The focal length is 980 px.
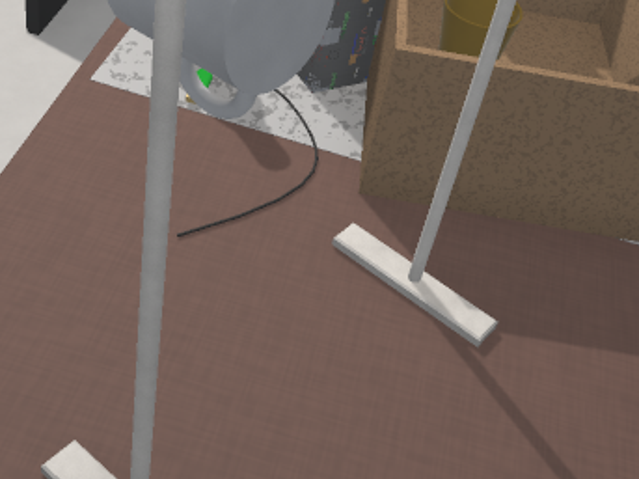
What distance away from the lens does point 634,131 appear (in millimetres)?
866

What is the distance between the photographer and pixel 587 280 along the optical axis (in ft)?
2.992

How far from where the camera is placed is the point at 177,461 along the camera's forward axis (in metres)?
0.713

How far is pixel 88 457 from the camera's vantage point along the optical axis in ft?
2.265

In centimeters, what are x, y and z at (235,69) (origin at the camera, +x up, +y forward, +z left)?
(7.5, 43.0, 3.7)

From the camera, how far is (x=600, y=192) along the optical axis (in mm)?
919

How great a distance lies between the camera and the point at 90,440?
0.713m

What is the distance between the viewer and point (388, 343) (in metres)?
0.821

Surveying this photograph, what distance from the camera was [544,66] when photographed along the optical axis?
1148 millimetres

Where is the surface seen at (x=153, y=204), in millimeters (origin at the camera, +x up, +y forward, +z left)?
(16, 441, 75)

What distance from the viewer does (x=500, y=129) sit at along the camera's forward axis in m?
0.876

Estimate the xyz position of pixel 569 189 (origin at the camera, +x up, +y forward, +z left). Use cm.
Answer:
(4.7, 91.9, -23.5)
